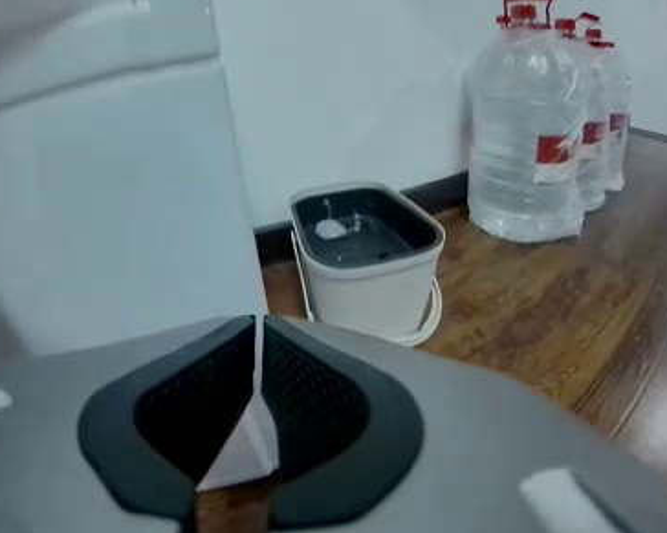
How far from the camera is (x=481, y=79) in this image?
52.1 centimetres

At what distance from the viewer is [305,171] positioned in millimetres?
554

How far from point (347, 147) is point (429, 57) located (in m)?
0.303

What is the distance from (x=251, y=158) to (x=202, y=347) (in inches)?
19.08

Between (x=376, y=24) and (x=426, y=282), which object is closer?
(x=426, y=282)

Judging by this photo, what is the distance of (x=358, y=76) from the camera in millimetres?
487

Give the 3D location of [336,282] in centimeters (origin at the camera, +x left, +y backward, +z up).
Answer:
(-0.3, -31.2, -1.8)

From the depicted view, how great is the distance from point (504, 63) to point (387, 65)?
0.256 metres

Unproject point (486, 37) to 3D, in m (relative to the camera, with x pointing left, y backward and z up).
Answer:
(-0.455, -0.560, 0.565)

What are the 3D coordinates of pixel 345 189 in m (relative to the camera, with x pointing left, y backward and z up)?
(-0.025, -0.513, 0.142)

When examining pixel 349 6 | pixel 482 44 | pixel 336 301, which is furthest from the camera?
pixel 482 44

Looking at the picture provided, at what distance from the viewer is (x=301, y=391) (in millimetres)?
95

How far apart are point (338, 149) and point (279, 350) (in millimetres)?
534

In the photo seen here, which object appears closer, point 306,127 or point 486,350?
point 486,350

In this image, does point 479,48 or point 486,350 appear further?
point 479,48

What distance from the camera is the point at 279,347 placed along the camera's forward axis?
0.103 metres

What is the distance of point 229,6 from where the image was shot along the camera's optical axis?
1.026 ft

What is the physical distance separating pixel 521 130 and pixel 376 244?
404 mm

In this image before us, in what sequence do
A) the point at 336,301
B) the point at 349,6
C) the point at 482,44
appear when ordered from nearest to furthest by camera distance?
1. the point at 336,301
2. the point at 349,6
3. the point at 482,44

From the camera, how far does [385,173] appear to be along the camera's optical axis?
647 millimetres

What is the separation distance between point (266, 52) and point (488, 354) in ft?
2.028

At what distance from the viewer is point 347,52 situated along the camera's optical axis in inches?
17.66

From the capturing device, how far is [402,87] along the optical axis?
1.782 feet
